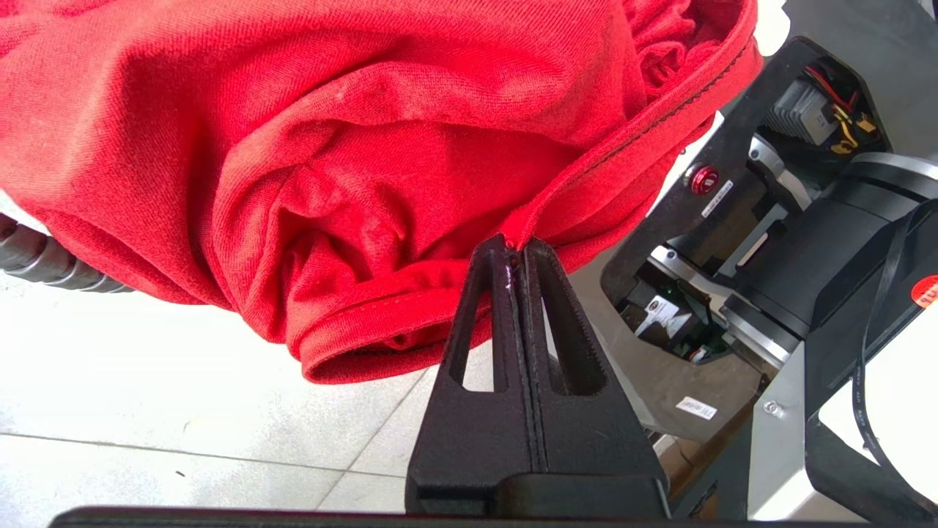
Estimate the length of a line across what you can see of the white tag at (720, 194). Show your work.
Actual span ≈ 4.1 cm
Edge pixels: (703, 215), (732, 181)
Span in the image = √((732 - 703)² + (215 - 181)²) = 45 px
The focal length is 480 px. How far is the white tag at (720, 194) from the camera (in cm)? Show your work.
Distance from the camera = focal length · actual span / span in the image = 480 · 4.1 / 45 = 43.7 cm
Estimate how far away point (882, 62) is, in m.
0.425
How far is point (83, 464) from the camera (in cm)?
60.7
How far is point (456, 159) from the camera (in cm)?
12.4
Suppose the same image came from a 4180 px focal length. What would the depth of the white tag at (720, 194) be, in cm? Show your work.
Distance from the camera = focal length · actual span / span in the image = 4180 · 4.1 / 45 = 380.8 cm
